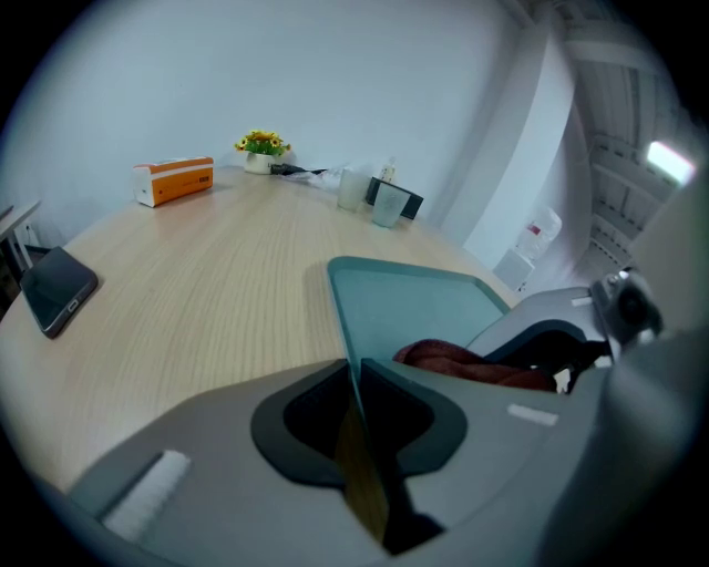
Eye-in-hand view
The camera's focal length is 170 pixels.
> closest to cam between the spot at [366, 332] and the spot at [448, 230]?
spot at [366, 332]
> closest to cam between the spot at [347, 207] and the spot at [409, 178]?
spot at [347, 207]
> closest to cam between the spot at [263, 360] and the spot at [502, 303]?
spot at [263, 360]
